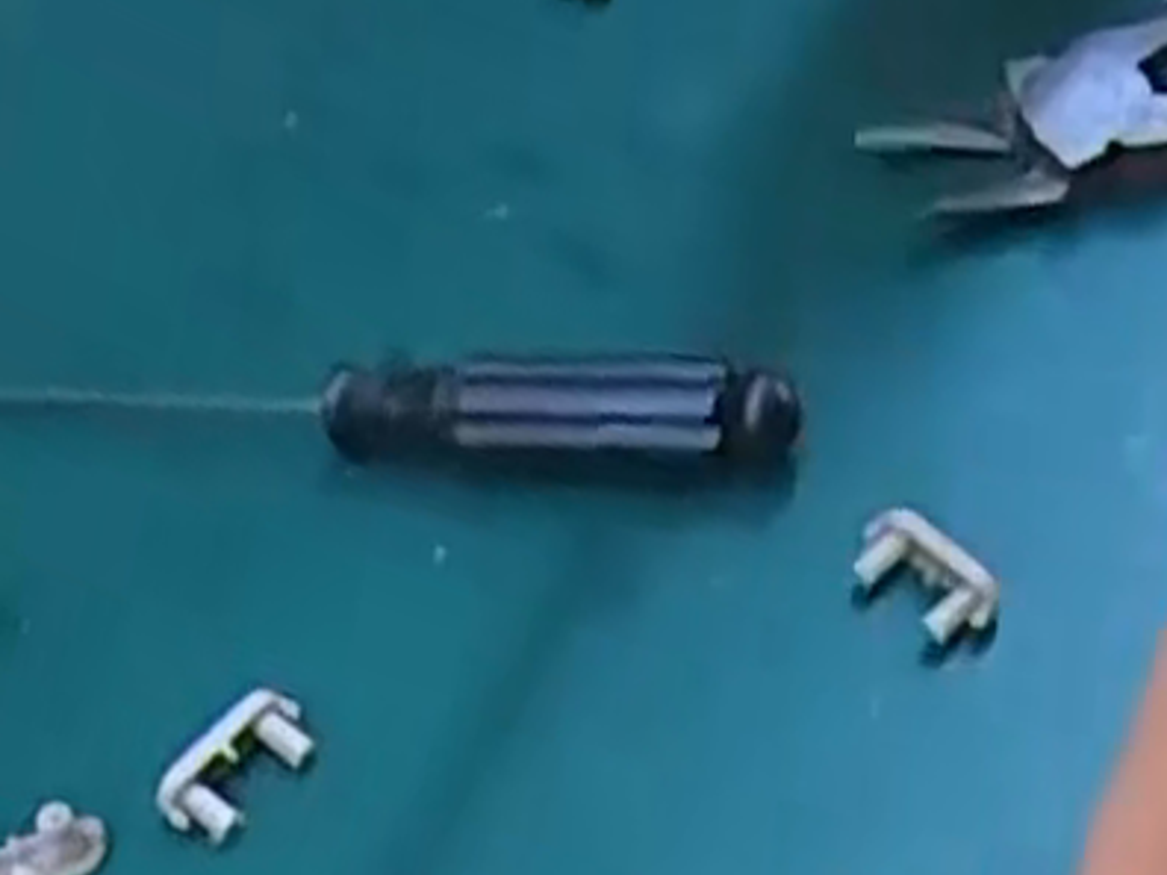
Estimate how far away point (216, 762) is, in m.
0.253
